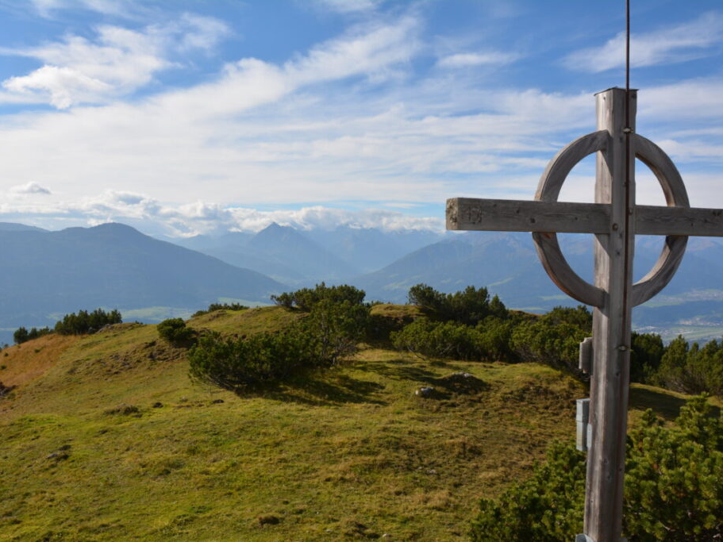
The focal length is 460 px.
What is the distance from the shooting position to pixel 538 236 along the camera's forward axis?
12.7 feet

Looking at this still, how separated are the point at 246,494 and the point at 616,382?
945cm

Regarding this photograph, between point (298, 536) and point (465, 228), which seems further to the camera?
point (298, 536)

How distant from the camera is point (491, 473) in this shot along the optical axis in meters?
13.0

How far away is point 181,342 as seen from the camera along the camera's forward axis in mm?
32800

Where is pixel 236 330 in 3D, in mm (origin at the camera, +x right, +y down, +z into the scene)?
(-9417, 4523, 35138)

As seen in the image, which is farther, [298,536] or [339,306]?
[339,306]

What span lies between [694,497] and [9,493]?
14654mm

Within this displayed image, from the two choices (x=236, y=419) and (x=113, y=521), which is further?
(x=236, y=419)

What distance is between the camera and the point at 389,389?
1973 cm

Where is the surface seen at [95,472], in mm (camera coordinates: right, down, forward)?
(-7200, 5469, 12626)

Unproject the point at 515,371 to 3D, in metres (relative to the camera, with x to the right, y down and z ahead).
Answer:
(7.63, 5.00, 22.83)

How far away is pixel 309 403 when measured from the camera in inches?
711

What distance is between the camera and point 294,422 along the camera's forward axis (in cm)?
1542

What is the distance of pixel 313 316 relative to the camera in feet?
82.4

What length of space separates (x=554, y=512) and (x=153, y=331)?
35.9 m

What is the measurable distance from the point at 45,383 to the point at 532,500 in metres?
30.7

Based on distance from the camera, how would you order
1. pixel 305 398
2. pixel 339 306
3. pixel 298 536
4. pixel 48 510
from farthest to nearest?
pixel 339 306
pixel 305 398
pixel 48 510
pixel 298 536

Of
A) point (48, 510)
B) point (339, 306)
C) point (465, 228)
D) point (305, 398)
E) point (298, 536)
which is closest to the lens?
point (465, 228)

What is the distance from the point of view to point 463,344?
28.6 m

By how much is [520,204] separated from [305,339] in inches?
722

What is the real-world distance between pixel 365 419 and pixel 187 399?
847cm

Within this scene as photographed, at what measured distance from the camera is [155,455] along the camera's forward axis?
13284mm
